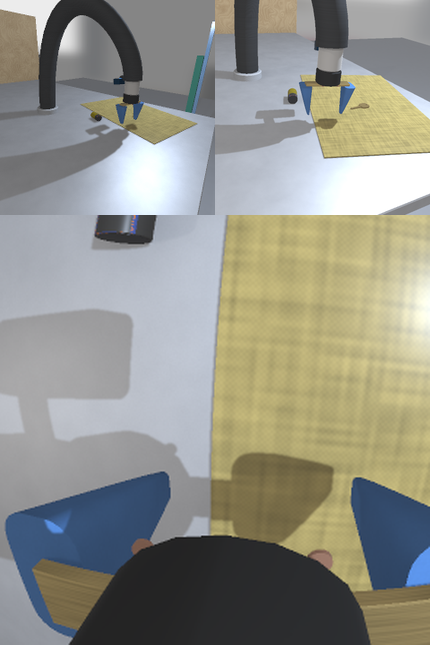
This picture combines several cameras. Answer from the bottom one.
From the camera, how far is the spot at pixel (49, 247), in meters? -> 0.156
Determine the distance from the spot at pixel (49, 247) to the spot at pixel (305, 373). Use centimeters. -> 14.6
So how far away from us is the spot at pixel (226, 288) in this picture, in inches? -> 5.5
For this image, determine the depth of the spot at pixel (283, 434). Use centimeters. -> 15.3
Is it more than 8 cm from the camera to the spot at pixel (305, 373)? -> Yes
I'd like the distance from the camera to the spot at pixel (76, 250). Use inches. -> 6.0
